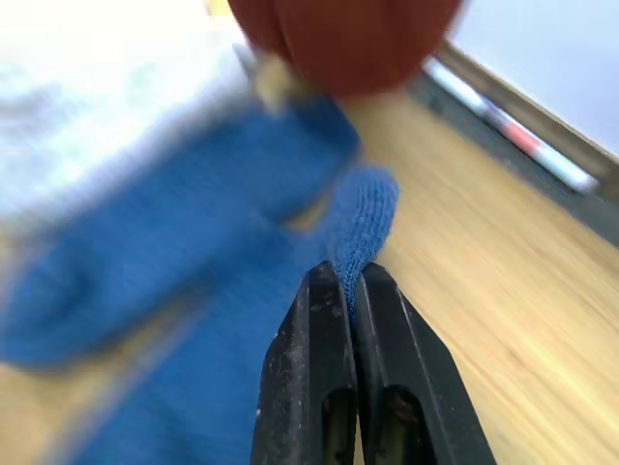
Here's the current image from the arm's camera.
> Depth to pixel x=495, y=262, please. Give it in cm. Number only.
17.1
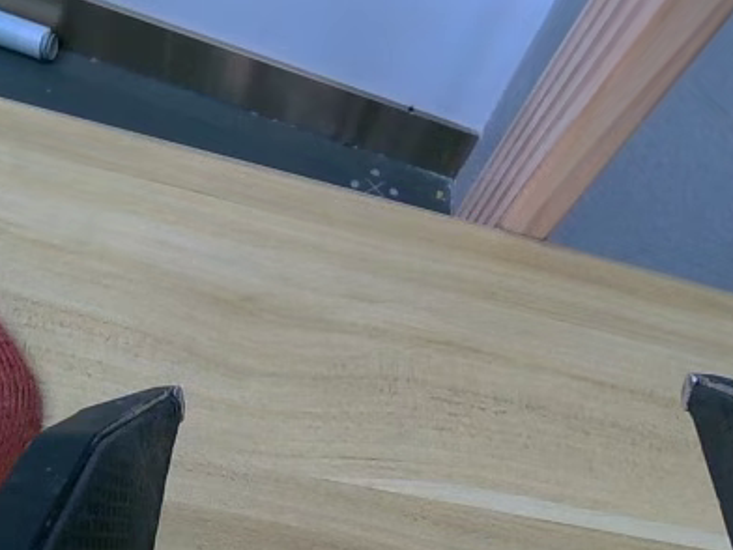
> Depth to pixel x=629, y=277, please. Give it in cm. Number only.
25.7
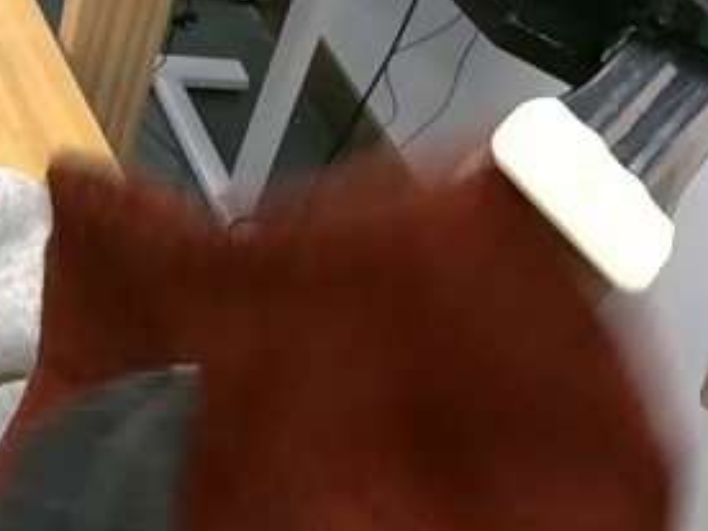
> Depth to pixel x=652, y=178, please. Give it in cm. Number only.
12.0
